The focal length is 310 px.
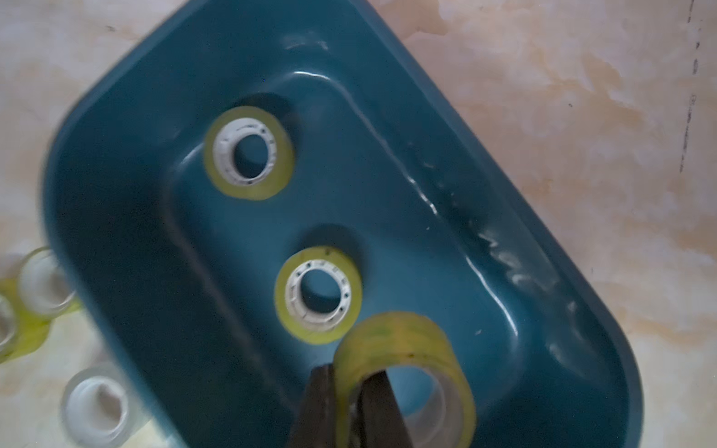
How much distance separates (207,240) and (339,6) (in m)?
0.14

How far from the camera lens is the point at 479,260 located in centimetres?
18.8

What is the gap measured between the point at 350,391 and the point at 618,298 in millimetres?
190

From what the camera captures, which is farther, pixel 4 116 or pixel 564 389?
pixel 4 116

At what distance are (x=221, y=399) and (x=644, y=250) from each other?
24.7 centimetres

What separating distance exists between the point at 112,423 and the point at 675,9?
0.42 m

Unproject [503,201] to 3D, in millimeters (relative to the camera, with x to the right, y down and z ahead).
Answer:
(59, -9, 129)

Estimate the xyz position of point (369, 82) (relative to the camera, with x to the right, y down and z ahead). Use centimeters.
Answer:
(0.5, -7.2, 16.7)

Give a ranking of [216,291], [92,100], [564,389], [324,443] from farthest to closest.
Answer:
[216,291] → [564,389] → [92,100] → [324,443]

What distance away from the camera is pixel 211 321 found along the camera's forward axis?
0.564 feet

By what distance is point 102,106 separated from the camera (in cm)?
13.0

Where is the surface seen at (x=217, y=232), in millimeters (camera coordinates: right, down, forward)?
(-89, 5, 189)

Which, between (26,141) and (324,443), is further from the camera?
(26,141)

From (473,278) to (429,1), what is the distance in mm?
165

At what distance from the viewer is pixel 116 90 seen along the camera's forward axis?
0.422 feet

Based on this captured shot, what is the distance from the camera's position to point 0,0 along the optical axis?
19.7 centimetres

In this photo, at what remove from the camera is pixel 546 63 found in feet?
0.64

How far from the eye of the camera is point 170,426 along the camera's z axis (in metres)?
0.12

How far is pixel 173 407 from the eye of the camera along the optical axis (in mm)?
125

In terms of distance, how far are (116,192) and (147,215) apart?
0.02 metres

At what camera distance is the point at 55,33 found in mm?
196

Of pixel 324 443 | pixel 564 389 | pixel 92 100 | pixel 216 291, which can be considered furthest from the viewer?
pixel 216 291

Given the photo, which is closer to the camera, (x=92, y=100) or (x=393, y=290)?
(x=92, y=100)
